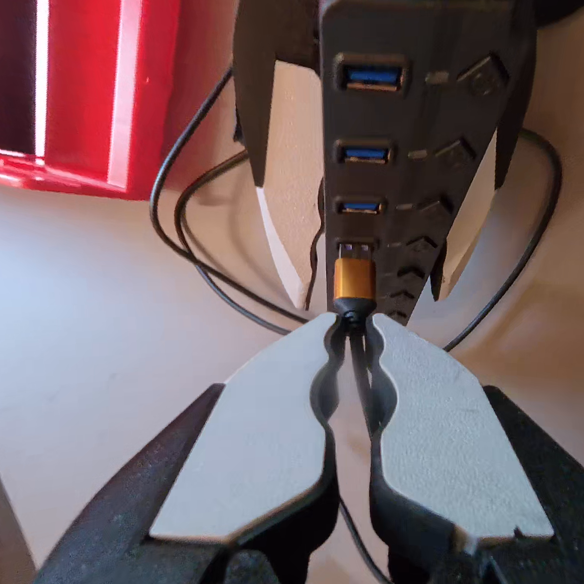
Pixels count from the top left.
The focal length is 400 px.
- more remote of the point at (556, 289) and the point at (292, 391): The point at (556, 289)
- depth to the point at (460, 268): 18 cm
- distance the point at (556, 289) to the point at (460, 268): 12 cm
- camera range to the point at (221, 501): 7 cm
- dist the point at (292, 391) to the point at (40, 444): 37 cm
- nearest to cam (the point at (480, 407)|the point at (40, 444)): The point at (480, 407)
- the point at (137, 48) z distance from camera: 25 cm
